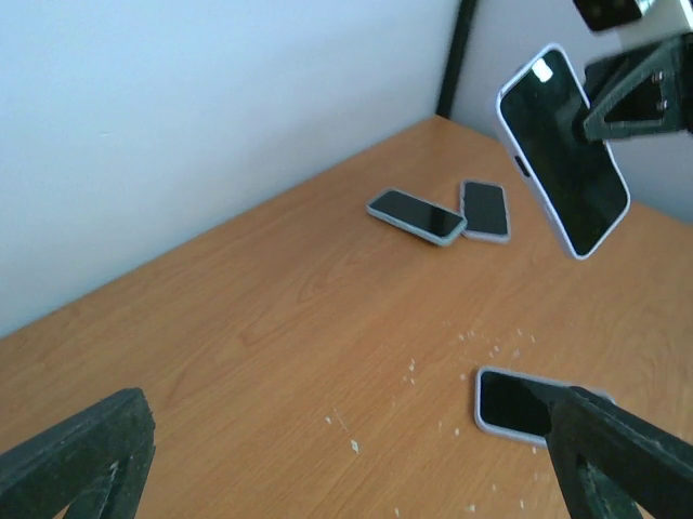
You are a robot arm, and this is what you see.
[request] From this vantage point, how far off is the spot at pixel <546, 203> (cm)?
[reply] 30.4 centimeters.
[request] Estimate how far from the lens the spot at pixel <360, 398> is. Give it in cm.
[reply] 46.6 centimeters.
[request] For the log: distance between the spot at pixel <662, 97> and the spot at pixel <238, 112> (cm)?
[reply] 48.1 centimeters.
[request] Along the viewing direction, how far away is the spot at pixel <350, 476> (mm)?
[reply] 408 millimeters.
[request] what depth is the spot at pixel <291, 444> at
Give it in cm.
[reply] 42.7 centimeters.
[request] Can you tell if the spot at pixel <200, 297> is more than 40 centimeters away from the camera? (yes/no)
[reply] Yes.
